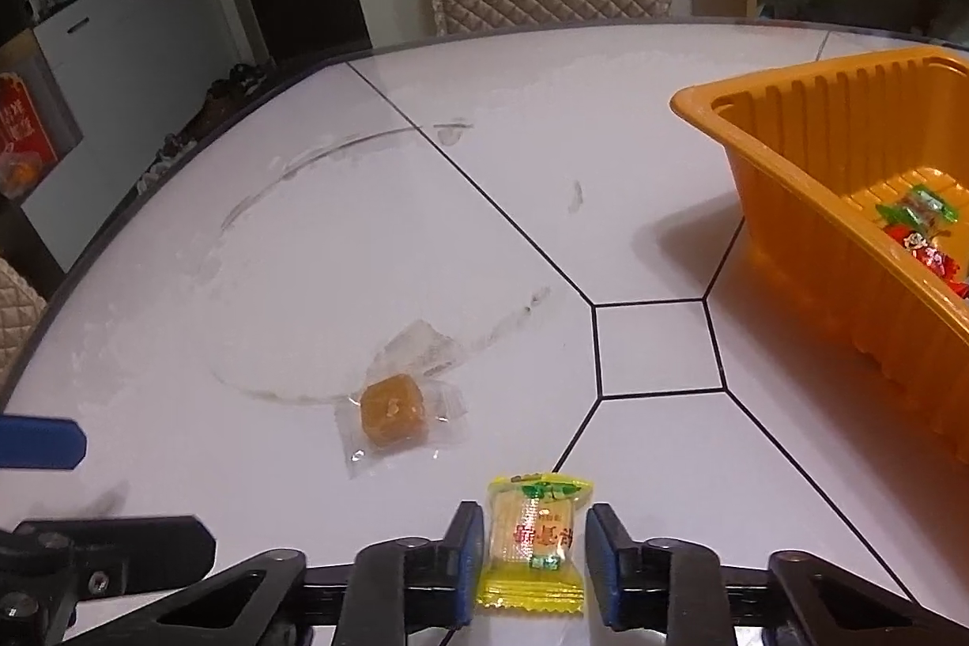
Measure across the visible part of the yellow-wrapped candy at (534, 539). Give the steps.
Real size: about 4.1 cm
Opposite edges: (529, 611), (540, 473)
Size in pixels = sqrt((540 - 529)^2 + (611 - 473)^2) = 138 px
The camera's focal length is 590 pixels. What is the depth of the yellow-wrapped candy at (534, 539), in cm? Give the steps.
Depth = focal length * real size / size in pixels = 590 * 4.1 / 138 = 17.5 cm
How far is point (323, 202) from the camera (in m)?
0.313
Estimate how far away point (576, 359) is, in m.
0.220
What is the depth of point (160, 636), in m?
0.058
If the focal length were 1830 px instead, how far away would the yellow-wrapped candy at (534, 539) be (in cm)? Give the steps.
Depth = focal length * real size / size in pixels = 1830 * 4.1 / 138 = 54.4 cm
